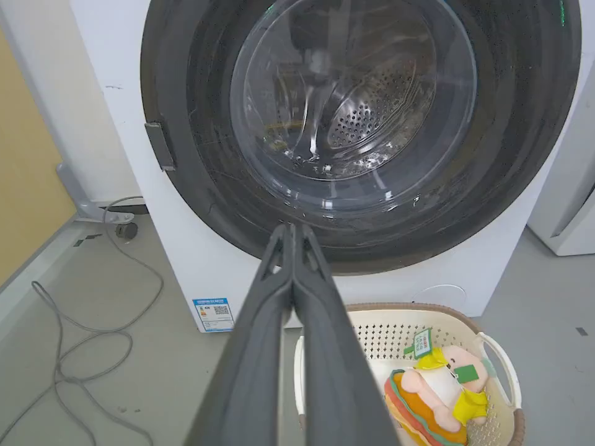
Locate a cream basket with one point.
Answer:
(382, 335)

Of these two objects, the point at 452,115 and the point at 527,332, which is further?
the point at 527,332

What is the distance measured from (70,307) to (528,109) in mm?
1042

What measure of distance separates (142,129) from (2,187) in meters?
0.683

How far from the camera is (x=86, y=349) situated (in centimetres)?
69.0

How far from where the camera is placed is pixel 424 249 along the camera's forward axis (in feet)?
1.487

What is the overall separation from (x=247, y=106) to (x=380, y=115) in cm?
18.7

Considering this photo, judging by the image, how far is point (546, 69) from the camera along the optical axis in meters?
0.303

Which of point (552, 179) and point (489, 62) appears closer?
point (489, 62)

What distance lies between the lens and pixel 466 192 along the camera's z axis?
0.407 metres

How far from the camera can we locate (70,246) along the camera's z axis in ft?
3.305

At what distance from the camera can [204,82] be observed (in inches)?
13.57

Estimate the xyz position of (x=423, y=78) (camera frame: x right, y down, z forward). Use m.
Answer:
(0.166, -0.191, 0.391)

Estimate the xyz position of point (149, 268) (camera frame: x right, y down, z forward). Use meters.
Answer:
(-0.436, 0.133, 0.886)

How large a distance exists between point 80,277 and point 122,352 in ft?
1.145

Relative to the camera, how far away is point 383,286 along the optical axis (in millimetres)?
571

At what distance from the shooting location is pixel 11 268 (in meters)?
0.793

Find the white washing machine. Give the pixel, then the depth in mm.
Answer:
(110,56), 335 mm

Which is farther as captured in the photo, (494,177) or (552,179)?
(552,179)
